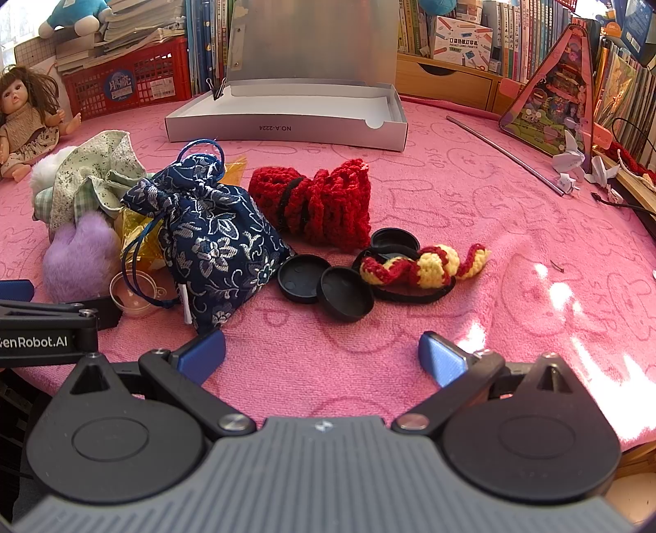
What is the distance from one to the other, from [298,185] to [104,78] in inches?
27.33

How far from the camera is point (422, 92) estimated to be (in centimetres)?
50.9

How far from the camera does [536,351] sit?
0.485 feet

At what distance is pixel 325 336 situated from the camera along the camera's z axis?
16.0cm

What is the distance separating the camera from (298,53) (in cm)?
47.0

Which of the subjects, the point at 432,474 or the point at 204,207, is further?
the point at 204,207

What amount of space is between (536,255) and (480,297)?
96 millimetres

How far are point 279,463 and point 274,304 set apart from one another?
130 millimetres

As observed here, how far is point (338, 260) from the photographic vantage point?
0.20 meters

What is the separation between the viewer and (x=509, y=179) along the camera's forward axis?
29.9 centimetres

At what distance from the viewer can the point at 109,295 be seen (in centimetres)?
15.4

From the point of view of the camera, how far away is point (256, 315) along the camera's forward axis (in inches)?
6.58

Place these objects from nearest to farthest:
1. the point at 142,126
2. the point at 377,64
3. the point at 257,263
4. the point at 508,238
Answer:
the point at 257,263, the point at 508,238, the point at 142,126, the point at 377,64

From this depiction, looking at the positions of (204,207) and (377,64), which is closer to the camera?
(204,207)

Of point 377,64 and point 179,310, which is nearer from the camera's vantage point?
point 179,310

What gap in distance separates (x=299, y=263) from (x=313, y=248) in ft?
0.07

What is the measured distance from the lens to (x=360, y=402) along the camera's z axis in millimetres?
134

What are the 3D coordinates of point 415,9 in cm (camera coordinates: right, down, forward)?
(18.3, -51.1, 44.1)

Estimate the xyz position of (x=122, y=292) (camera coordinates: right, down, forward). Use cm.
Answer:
(-12.9, 2.0, 16.3)

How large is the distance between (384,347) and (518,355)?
0.273 ft

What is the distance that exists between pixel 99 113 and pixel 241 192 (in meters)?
0.72

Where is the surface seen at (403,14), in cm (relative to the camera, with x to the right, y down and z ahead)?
(16.0, -50.4, 45.7)

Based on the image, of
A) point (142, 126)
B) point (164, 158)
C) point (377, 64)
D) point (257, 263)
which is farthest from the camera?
point (377, 64)
